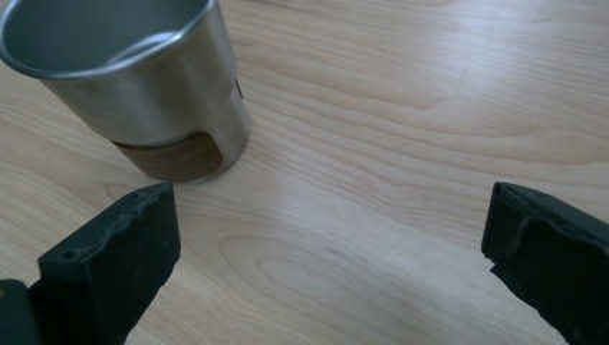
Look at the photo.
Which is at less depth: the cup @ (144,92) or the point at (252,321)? cup @ (144,92)
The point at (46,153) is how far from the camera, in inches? 7.3
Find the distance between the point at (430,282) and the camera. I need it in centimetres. 13.7
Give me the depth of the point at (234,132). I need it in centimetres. 15.6
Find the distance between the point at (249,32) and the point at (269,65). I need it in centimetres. 4.0
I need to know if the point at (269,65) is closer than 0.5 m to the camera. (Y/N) Y.
